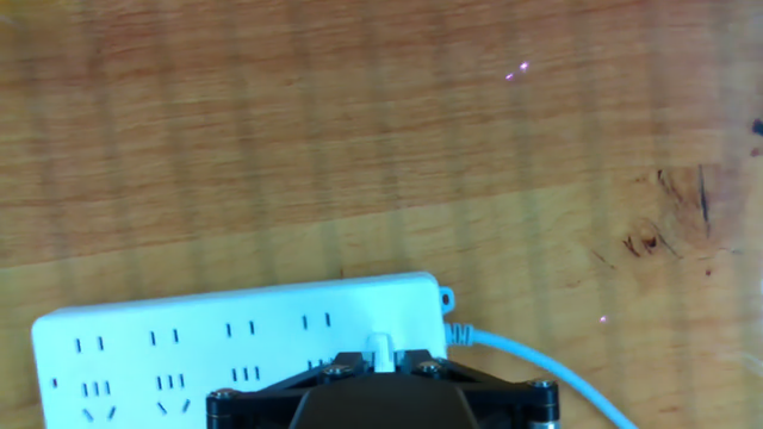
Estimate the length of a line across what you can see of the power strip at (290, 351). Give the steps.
Actual size ≈ 22.2 cm
Opposite edges: (39, 378), (443, 336)
Apparent size = √((443 - 39)² + (378 - 336)²) = 406 px
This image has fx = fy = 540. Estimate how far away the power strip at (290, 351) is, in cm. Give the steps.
Depth = focal length · actual size / apparent size = 540 · 22.2 / 406 = 29.5 cm
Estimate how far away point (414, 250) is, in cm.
31.7
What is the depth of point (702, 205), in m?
0.315
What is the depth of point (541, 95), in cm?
31.0
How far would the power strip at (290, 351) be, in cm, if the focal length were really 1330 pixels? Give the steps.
Depth = focal length · actual size / apparent size = 1330 · 22.2 / 406 = 72.7 cm
